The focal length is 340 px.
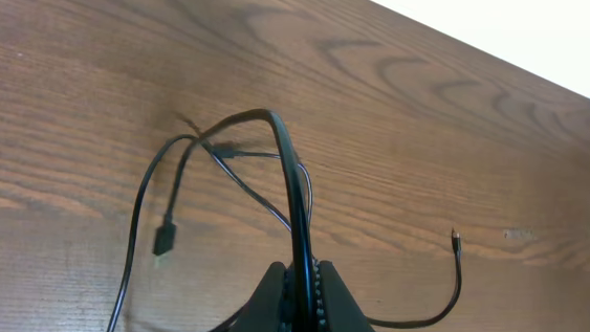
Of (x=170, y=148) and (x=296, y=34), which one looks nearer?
(x=170, y=148)

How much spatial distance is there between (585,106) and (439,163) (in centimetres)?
45.2

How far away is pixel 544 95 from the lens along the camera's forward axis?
0.634m

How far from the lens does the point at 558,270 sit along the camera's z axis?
0.568 m

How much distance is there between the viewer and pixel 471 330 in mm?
473

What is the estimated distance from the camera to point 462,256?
0.487 meters

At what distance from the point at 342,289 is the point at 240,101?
13.32 inches

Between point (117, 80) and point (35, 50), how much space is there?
0.237 feet

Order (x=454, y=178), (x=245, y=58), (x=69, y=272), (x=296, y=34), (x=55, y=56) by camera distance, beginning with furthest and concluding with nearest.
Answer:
(x=454, y=178) → (x=296, y=34) → (x=245, y=58) → (x=55, y=56) → (x=69, y=272)

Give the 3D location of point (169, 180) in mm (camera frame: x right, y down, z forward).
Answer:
(-127, 15, 347)

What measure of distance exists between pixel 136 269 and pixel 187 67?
0.212 metres

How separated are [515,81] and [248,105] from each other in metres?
0.507

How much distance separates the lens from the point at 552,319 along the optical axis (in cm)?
54.4

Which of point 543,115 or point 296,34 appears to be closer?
point 296,34

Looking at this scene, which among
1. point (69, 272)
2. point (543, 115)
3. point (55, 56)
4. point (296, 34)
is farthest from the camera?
point (543, 115)

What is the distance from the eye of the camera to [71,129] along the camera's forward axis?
32.0cm

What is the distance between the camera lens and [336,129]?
1.427ft

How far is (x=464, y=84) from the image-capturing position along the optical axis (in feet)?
1.795

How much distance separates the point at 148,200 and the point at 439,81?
447mm

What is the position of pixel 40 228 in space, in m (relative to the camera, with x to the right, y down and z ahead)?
(-0.222, 0.055, 0.299)

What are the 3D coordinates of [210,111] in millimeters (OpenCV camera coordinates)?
(-93, -60, 374)

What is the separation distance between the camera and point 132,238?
1.070 feet

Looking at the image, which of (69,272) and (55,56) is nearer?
(69,272)
